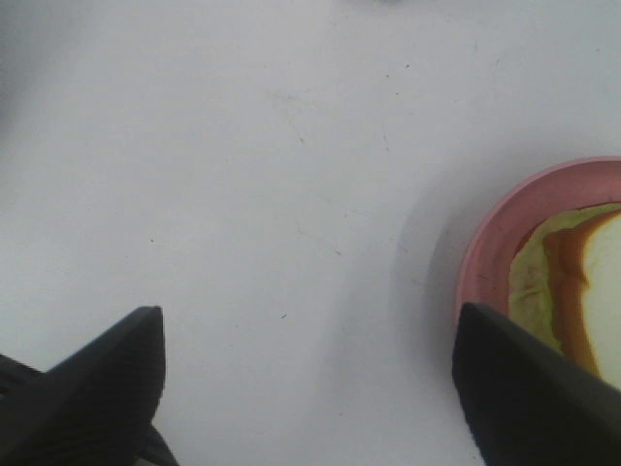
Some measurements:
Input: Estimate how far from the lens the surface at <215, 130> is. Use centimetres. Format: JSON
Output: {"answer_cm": 33.7}
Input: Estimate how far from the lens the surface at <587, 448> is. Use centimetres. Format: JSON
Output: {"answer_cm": 7.0}
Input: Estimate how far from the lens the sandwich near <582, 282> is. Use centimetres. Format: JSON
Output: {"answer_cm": 27.2}
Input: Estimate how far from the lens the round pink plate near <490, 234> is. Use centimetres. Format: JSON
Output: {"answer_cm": 31.1}
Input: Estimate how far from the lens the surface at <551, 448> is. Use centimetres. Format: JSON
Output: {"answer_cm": 8.0}
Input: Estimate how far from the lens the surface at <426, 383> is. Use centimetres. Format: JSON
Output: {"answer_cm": 30.7}
